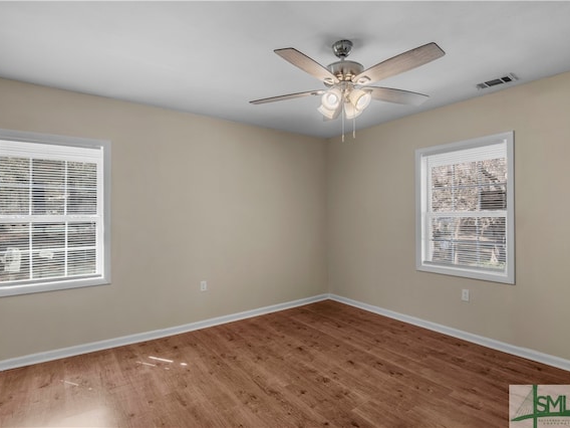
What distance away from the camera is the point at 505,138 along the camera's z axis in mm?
3174

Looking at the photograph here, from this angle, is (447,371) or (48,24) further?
(447,371)

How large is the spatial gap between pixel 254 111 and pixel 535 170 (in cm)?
285

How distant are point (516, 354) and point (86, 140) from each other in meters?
4.56

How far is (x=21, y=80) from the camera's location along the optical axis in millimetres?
2973

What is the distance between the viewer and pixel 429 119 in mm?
3816

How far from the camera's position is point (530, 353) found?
2.99 m

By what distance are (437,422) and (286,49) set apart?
7.95ft

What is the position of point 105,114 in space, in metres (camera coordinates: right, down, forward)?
(-1.80, -1.00, 3.39)

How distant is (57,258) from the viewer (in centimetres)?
322

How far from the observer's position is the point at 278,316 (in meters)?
4.35

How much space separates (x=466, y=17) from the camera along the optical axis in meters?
2.01

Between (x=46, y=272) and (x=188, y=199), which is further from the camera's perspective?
(x=188, y=199)

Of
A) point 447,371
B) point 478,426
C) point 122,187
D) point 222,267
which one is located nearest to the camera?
point 478,426

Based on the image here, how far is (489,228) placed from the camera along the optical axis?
3384 millimetres

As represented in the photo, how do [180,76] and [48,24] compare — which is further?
[180,76]

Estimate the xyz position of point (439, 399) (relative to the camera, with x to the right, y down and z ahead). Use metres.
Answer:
(1.11, 1.33, 2.39)

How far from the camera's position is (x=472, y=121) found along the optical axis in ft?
11.2

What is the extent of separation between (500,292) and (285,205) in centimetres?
275

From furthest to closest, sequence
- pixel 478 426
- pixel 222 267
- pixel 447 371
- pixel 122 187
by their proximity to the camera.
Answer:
pixel 222 267 → pixel 122 187 → pixel 447 371 → pixel 478 426

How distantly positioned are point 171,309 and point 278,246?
5.33 ft

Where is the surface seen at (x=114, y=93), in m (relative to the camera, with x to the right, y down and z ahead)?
(-1.66, -1.17, 3.29)

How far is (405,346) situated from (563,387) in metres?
1.23
